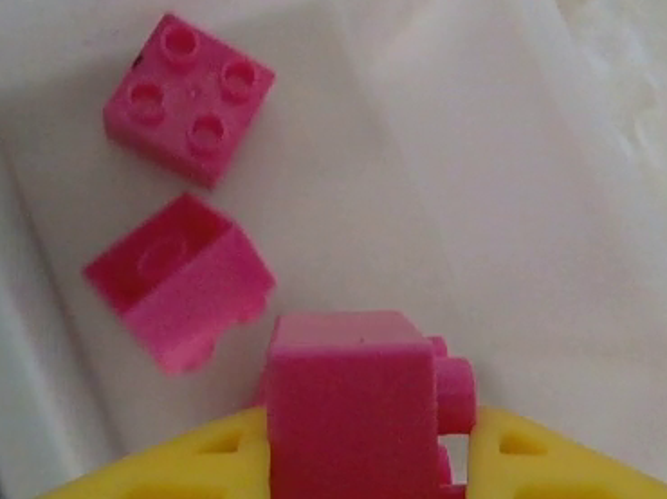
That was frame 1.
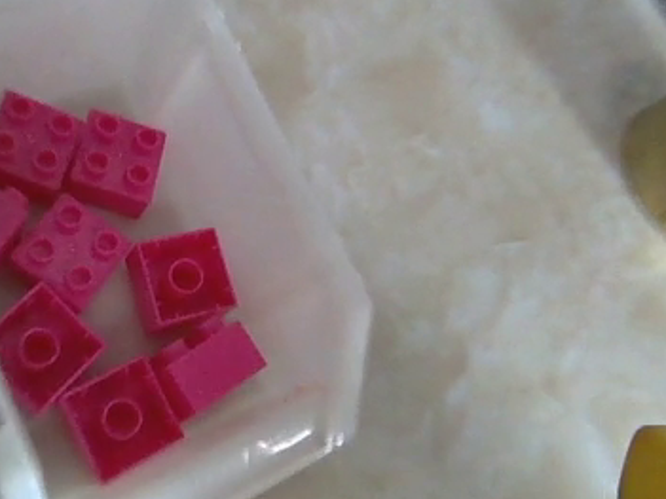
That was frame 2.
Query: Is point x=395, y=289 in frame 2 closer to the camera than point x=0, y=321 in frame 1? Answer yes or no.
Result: no
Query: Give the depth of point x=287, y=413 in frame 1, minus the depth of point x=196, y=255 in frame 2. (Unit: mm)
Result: -203 mm
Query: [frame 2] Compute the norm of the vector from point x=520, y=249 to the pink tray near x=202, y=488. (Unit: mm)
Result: 213 mm
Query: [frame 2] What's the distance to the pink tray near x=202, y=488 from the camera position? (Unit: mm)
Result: 234 mm
